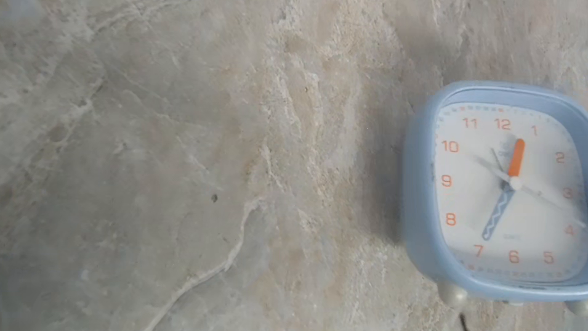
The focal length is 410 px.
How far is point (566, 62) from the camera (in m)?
0.492
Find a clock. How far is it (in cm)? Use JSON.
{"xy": [508, 237], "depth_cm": 19.3}
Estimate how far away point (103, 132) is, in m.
0.121
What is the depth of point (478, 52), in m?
0.312
